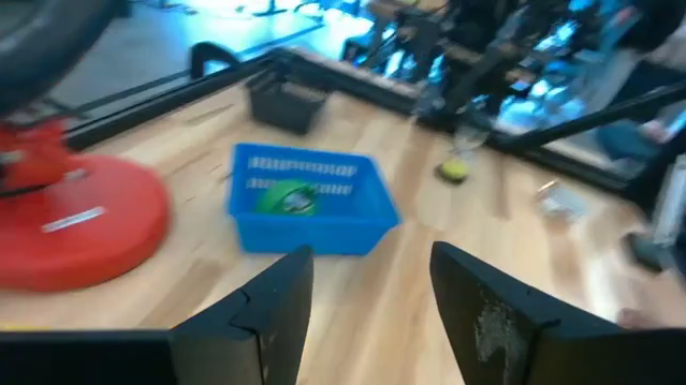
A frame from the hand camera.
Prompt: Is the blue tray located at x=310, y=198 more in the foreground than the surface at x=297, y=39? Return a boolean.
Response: True

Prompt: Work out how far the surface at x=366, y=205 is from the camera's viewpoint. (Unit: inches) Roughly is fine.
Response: Approx. 15 in.

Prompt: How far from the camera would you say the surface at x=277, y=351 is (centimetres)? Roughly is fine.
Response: Approx. 7 cm.

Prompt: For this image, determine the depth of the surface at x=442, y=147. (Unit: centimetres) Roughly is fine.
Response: Approx. 60 cm.

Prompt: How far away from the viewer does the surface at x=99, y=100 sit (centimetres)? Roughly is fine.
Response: Approx. 200 cm.

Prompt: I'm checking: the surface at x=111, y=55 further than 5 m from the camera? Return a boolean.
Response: False

